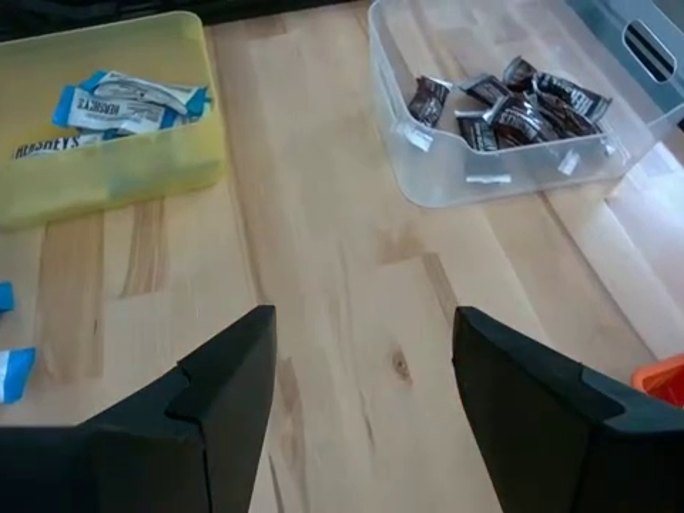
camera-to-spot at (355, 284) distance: 30.1 centimetres
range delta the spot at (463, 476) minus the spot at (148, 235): -7.7 centimetres
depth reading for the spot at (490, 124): 34.7 centimetres
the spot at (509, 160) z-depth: 29.3 centimetres
